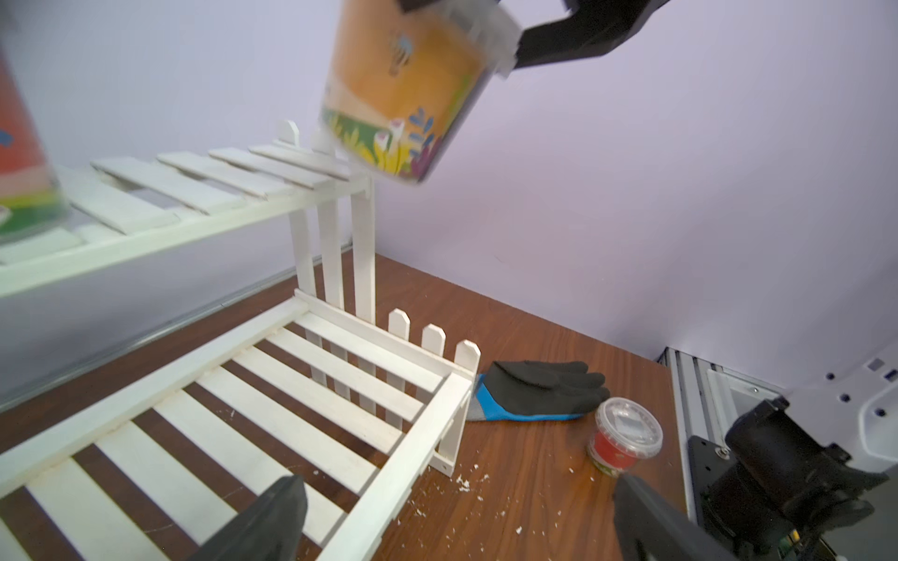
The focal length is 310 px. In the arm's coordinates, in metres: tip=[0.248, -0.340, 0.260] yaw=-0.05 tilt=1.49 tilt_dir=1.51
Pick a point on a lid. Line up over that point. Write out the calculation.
Lid: pixel (628, 425)
Going straight down, the gripper lands: below the image
Error right in the image ≈ 0.233 m
Error up in the image ≈ 0.193 m
Image right, in the arm's axes = (cos(yaw), sin(yaw)) = (cos(-0.05), sin(-0.05)) = (0.999, -0.050)
Image up, in the arm's axes = (-sin(yaw), cos(yaw)) = (0.050, 0.999)
Move = error right · image right + error up · image up = 0.233 · (0.999, -0.050) + 0.193 · (0.050, 0.999) = (0.242, 0.181) m
Target = tip + move = (0.248, -0.340) + (0.242, 0.181) = (0.490, -0.159) m
Length of the move = √(0.242² + 0.181²) = 0.302 m
Lined up already (within 0.02 m)? 0.302 ≥ 0.02, so no
